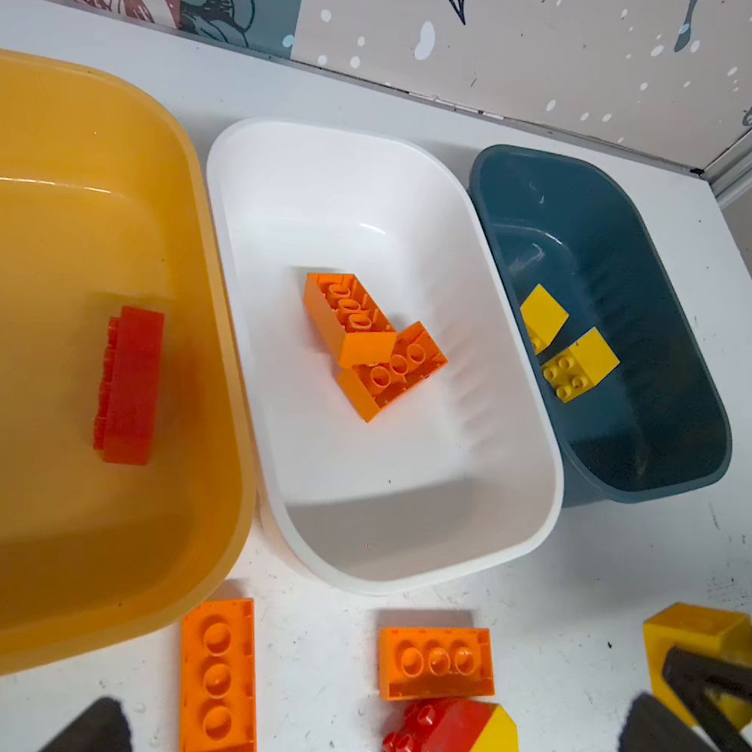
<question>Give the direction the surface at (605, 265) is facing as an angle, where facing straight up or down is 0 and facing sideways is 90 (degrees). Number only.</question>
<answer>82</answer>
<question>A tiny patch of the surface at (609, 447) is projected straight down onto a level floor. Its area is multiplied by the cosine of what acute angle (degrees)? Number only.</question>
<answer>1</answer>
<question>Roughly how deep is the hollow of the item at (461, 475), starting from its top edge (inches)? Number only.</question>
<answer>2.4</answer>
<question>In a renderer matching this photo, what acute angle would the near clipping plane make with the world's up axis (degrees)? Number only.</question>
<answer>54</answer>
